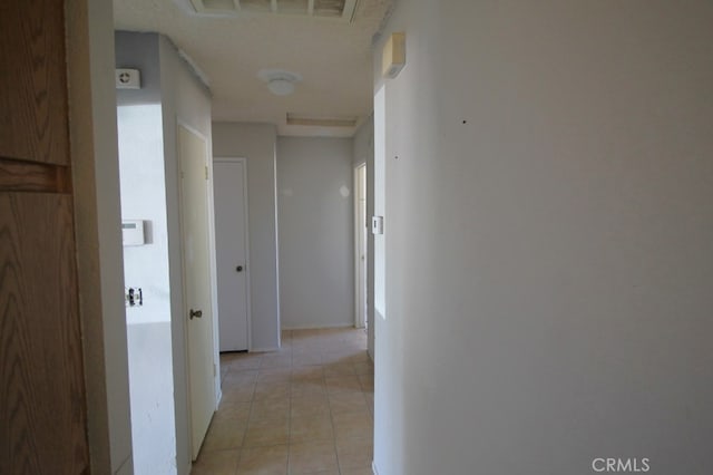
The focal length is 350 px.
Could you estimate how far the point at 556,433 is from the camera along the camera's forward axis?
66 cm

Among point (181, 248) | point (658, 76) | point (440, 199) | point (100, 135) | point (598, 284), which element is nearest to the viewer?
point (658, 76)

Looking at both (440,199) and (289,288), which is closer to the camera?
(440,199)

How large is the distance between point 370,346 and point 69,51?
3496 millimetres

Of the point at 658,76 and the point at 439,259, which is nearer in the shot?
the point at 658,76

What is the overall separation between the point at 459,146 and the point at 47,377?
1.08 metres

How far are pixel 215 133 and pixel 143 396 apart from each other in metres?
2.77

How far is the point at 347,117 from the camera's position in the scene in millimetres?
3850

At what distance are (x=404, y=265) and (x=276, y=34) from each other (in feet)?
4.68

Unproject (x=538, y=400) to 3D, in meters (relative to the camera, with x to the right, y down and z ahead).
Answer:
(0.37, 0.33, 0.71)

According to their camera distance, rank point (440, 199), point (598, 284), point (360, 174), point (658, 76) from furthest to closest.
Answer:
point (360, 174) > point (440, 199) > point (598, 284) > point (658, 76)

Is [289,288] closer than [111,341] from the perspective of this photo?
No

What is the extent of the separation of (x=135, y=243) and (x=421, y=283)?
1.48m

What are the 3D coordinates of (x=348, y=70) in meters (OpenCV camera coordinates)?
(-0.06, -1.17, 2.45)

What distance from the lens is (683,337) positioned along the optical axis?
453 millimetres

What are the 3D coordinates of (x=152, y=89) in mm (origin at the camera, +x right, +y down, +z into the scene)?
(-1048, -757, 1798)

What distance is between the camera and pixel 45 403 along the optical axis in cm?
64

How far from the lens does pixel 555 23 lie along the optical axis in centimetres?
65

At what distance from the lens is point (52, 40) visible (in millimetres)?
699

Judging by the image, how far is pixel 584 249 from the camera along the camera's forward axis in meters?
0.59

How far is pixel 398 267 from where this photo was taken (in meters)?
1.61

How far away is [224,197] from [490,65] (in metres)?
3.46

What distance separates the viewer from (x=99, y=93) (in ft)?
2.72
